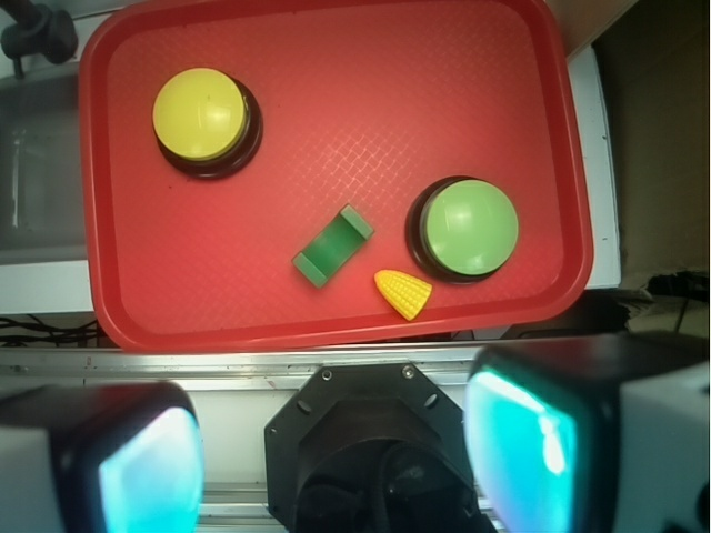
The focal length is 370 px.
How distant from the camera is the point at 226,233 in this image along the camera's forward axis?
0.979 feet

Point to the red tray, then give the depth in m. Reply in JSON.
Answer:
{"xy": [333, 67], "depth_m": 0.306}

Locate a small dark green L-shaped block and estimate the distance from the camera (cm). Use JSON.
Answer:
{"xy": [332, 245], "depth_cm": 28.6}

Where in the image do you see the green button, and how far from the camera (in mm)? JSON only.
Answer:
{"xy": [472, 228], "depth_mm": 269}

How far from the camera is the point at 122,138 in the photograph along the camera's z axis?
0.299m

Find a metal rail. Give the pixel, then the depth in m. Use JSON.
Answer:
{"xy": [333, 361], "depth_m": 0.283}

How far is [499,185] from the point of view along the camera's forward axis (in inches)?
12.03

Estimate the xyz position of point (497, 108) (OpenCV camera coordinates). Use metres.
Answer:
(0.138, -0.141, 0.308)

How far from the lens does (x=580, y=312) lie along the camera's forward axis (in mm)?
306

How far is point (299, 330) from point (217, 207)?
12.1cm

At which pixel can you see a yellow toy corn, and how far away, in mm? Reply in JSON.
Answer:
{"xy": [403, 293], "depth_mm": 280}

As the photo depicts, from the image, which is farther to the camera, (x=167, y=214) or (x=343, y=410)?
(x=167, y=214)

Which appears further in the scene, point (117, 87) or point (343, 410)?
point (117, 87)

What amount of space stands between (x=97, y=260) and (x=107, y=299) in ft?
0.105

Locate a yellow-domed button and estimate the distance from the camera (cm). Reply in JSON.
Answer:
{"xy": [202, 114], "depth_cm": 26.6}

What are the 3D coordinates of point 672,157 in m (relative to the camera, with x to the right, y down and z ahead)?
(0.264, -0.091, 0.262)

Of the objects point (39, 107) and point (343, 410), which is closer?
point (343, 410)

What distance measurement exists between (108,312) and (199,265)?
80 millimetres

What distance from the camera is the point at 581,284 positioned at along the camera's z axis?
0.295 metres

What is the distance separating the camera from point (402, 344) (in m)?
0.288

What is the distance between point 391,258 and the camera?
301mm

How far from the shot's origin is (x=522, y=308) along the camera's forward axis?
11.58 inches

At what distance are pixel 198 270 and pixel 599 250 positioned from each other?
1.126 ft
